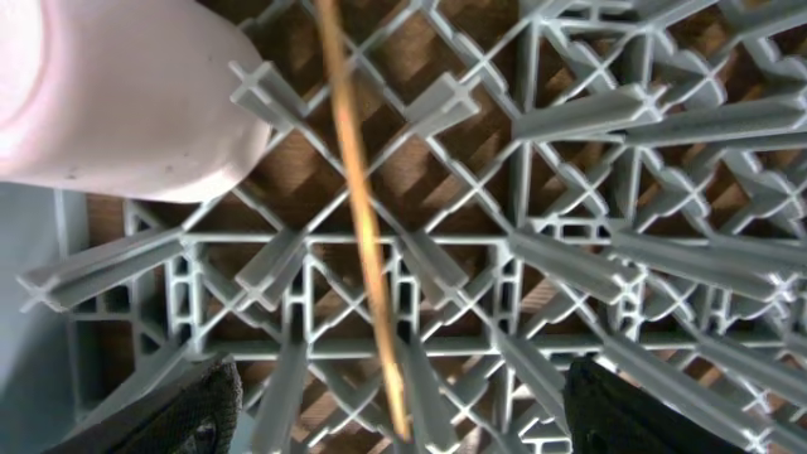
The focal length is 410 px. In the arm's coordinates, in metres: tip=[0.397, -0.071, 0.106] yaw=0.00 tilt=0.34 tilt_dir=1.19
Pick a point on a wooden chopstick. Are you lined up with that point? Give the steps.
Wooden chopstick: pixel (366, 222)
Spot straight below the gripper: (373, 279)
Gap right in the image: about -0.004 m
Gap up in the image: about 0.026 m
Image right, in the arm's axes = (cos(yaw), sin(yaw)) = (cos(0.00), sin(0.00)) = (1.000, 0.000)
Image up, in the arm's axes = (-sin(yaw), cos(yaw)) = (0.000, 1.000)
Move = gap right * image right + gap up * image up = -0.004 * (1.000, 0.000) + 0.026 * (0.000, 1.000) = (-0.004, 0.026) m
Goal = tip + move = (0.397, -0.071) + (-0.004, 0.026) = (0.393, -0.045) m
Length of the move = sqrt((-0.004)^2 + 0.026^2) = 0.026 m
Lined up (within 0.02 m)? 0.026 >= 0.02, so no
